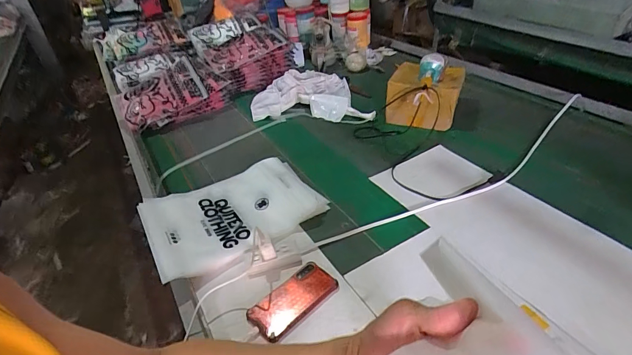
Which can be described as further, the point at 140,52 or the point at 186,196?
the point at 140,52

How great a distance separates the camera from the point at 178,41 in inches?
61.54

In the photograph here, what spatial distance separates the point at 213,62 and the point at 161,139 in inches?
15.46

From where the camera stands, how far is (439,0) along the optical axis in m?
2.345

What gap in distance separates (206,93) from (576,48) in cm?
170.2

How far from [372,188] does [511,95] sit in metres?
0.660

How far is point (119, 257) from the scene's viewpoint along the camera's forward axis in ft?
6.630

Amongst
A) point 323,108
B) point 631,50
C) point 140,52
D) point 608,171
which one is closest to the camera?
point 608,171

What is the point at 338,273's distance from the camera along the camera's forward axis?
2.341 ft

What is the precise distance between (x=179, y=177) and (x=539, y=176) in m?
0.971

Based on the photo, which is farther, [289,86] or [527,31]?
[527,31]

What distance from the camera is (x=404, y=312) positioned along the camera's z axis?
0.301 metres

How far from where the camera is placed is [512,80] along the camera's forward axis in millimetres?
1387

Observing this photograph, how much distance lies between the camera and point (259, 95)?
141.8 centimetres

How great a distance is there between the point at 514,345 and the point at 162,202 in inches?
32.49

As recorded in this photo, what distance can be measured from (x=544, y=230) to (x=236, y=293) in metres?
0.647

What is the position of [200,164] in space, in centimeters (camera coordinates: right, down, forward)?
(-34.6, -3.9, 109.2)

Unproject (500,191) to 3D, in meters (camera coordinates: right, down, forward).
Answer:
(0.436, 0.032, 0.861)

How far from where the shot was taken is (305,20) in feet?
6.036

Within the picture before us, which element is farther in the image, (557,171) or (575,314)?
(557,171)

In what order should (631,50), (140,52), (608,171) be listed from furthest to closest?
(631,50)
(140,52)
(608,171)

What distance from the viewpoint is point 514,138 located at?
1.008 metres

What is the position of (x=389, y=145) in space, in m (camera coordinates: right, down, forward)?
(0.212, -0.092, 1.042)
